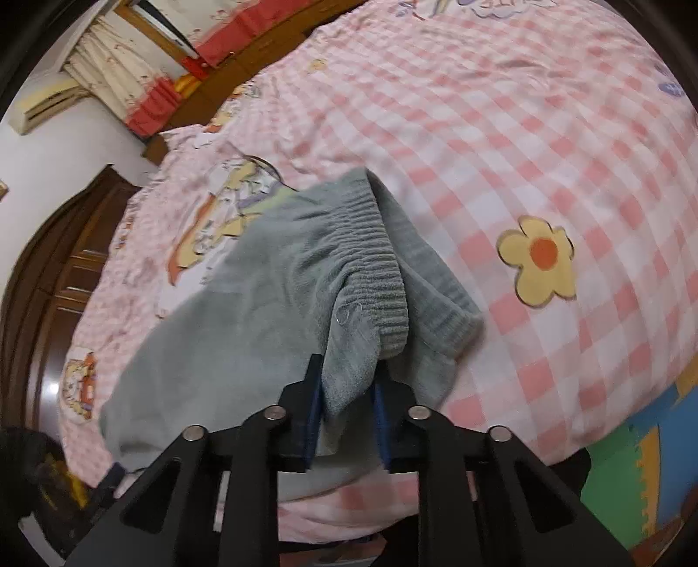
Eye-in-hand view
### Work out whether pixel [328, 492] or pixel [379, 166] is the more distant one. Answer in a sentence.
That's pixel [379, 166].

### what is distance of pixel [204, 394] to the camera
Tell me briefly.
0.15 m or so.

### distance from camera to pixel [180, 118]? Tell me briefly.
Roughly 1.52 m.

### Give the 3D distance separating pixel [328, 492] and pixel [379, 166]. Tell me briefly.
Around 0.23 m, point to point.

